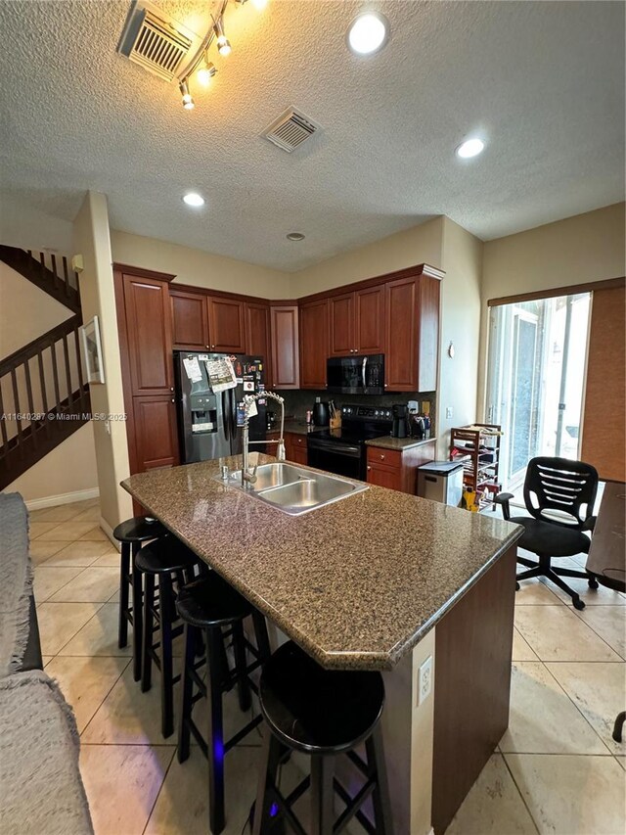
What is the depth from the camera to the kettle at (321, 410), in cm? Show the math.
Edge pixels: (320, 398), (320, 427)
True size across the line of sight ≈ 37.8 cm
Apparent size = 427 - 398 = 29 px
Focal length ≈ 340 px
Depth = focal length * true size / apparent size = 340 * 37.8 / 29 = 443.2 cm
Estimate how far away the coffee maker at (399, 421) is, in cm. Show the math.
Edge pixels: (400, 404), (400, 438)
True size across the line of sight ≈ 35.7 cm
Apparent size = 438 - 404 = 34 px
Depth = focal length * true size / apparent size = 340 * 35.7 / 34 = 357.0 cm
